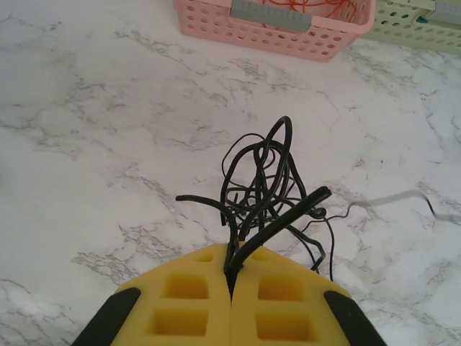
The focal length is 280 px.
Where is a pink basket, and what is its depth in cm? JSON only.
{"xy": [205, 18], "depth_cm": 30.0}
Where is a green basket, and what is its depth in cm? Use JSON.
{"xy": [399, 27], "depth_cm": 33.8}
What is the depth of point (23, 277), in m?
0.28
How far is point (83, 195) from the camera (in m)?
0.30
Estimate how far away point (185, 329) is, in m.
0.06
